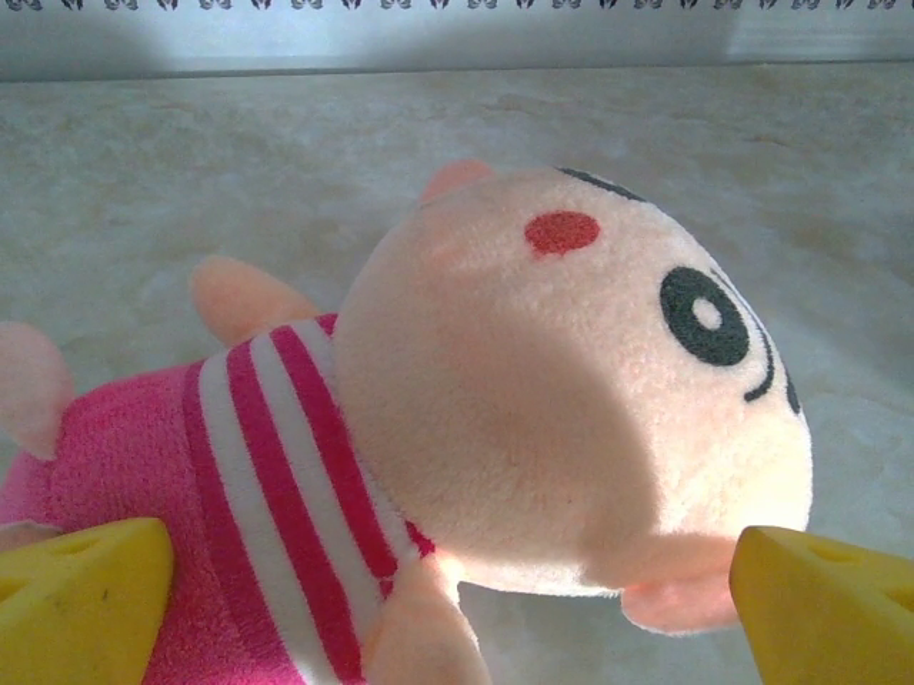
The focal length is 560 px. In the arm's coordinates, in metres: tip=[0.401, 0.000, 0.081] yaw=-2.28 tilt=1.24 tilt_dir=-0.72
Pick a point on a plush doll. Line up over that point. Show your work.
Plush doll: pixel (540, 403)
Where the gripper would land: (447, 587)
Gap right in the picture ≈ 0.015 m
Gap up in the picture ≈ 0.022 m
Picture right, in the arm's axes = (cos(yaw), sin(yaw)) = (cos(-2.28), sin(-2.28)) = (-0.651, -0.759)
Picture up, in the arm's axes = (-sin(yaw), cos(yaw)) = (0.759, -0.651)
Move = gap right × picture right + gap up × picture up = 0.015 × (-0.651, -0.759) + 0.022 × (0.759, -0.651) = (0.007, -0.026) m
Goal = tip + move = (0.401, 0.000) + (0.007, -0.026) = (0.408, -0.026) m
Distance to move = √(0.007² + (-0.026)²) = 0.027 m
Lined up before moving (within 0.02 m)? 0.027 ≥ 0.02, so no
